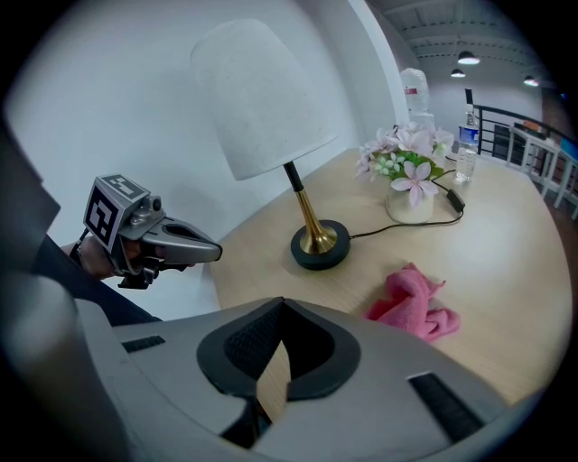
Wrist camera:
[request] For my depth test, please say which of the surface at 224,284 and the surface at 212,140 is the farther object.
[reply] surface at 212,140
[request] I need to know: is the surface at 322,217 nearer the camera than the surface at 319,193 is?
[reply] Yes.
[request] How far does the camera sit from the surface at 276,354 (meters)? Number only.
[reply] 0.168
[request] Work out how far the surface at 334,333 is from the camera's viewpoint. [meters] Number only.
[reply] 0.046
